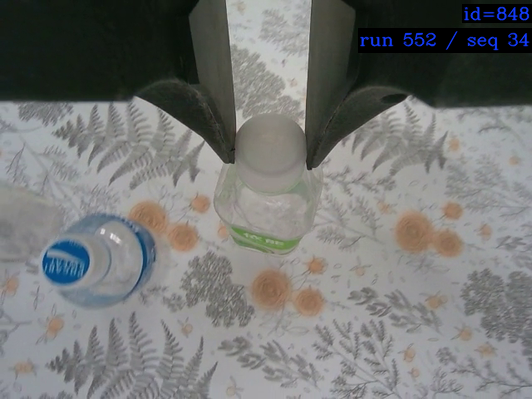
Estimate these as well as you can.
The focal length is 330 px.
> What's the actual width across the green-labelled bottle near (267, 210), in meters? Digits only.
0.057
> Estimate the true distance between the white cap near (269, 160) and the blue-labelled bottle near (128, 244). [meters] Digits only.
0.131
